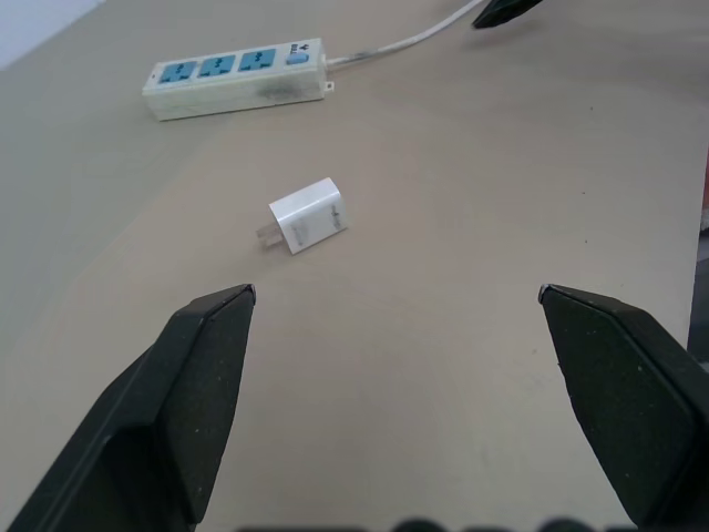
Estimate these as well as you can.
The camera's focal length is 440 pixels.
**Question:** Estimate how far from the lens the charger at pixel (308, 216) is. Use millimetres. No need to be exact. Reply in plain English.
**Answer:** 276 millimeters, roughly.

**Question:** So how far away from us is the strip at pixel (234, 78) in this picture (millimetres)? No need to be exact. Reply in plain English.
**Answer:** Depth: 382 millimeters.

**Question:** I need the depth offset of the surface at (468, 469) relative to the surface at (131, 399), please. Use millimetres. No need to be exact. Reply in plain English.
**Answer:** 139 millimeters.

